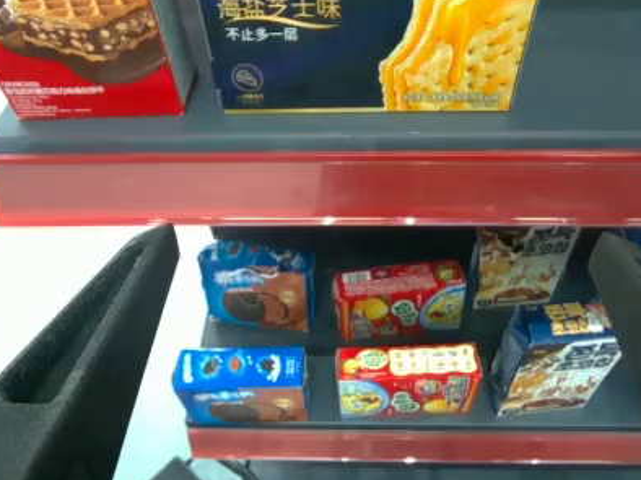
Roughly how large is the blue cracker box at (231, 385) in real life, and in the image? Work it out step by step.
Real size ≈ 13.9 cm
Opposite edges: (173, 387), (303, 384)
Size in the image = sqrt((303 - 173)^2 + (387 - 384)^2) = 130 px
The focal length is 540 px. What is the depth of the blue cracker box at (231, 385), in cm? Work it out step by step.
Depth = focal length * real size / size in the image = 540 * 13.9 / 130 = 57.7 cm
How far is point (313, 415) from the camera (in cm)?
61.6
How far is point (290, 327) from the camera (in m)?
0.66
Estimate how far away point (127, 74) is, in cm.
27.3
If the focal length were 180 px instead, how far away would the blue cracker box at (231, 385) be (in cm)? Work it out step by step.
Depth = focal length * real size / size in the image = 180 * 13.9 / 130 = 19.2 cm
